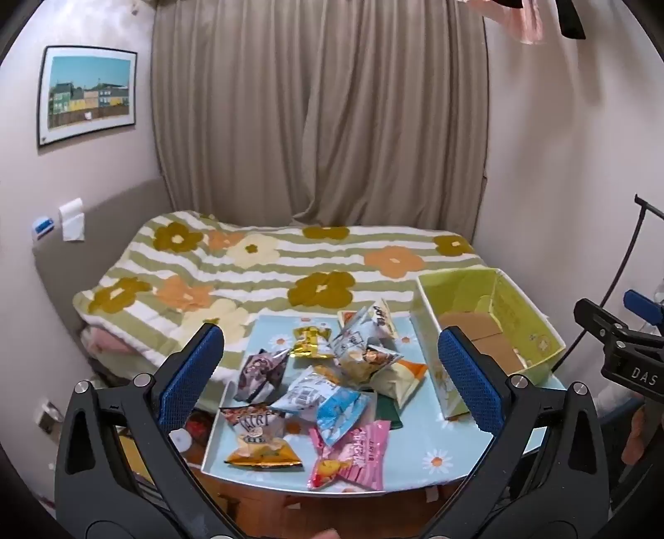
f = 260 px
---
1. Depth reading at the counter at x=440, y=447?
31.2 centimeters
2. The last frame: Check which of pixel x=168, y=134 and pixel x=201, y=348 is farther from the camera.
pixel x=168, y=134
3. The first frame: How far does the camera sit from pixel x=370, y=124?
139.2 centimeters
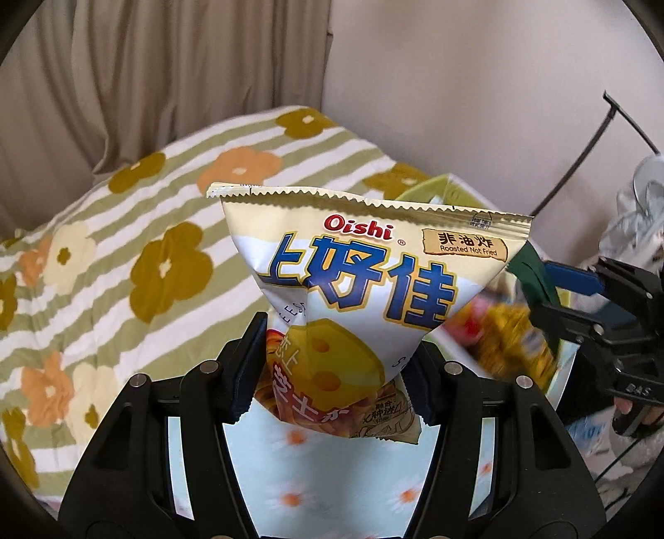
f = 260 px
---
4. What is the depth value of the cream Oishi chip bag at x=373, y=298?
6.5 centimeters
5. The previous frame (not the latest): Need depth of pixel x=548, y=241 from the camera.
85.5 centimeters
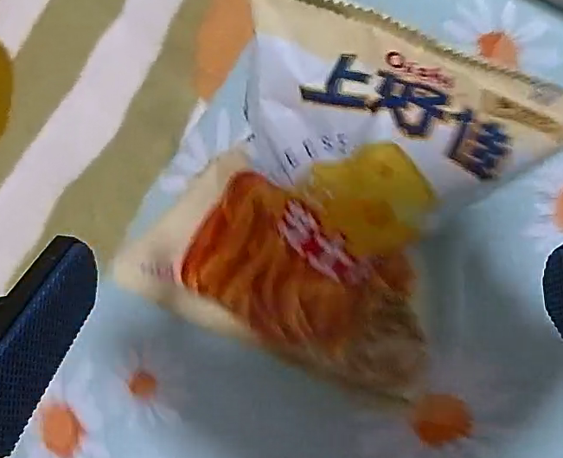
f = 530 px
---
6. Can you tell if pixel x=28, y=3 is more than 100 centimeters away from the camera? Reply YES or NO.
NO
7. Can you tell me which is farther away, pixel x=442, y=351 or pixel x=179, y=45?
pixel x=179, y=45
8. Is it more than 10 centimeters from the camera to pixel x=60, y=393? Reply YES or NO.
YES
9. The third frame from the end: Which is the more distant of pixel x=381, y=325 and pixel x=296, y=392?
pixel x=381, y=325
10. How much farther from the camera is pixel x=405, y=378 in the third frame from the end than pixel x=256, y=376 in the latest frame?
20.6 centimeters
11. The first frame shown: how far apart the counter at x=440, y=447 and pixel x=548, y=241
103.7 centimeters
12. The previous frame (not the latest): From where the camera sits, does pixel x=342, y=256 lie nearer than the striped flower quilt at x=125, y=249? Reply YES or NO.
YES
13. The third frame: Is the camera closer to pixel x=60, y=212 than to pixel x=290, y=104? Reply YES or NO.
NO
